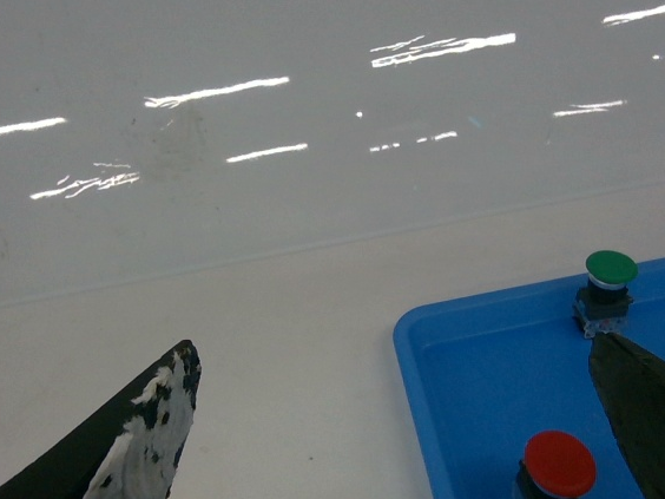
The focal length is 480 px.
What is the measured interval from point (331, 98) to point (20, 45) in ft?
1.148

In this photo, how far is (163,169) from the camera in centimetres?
58.6

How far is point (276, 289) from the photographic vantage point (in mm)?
554

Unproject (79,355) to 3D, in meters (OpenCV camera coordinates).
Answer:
(-0.272, 0.115, 0.524)

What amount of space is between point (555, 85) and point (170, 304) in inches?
21.12

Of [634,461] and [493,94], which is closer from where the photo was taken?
[634,461]

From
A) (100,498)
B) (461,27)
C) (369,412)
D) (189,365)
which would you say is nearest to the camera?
(100,498)

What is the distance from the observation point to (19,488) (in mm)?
65

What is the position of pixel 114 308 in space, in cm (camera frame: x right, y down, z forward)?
(-25.8, 7.0, 57.7)

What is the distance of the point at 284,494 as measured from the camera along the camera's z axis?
1.185ft

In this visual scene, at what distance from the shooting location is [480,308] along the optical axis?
433 millimetres

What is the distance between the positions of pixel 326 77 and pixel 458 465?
433 mm

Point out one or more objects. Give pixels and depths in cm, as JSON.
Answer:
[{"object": "red button", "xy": [557, 461], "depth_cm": 26.4}]

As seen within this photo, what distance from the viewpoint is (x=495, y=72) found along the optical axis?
1.849 ft

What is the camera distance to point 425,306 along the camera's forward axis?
1.457 feet

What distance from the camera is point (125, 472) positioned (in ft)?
0.246

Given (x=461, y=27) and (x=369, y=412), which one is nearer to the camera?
(x=369, y=412)

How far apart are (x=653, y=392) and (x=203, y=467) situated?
382 mm
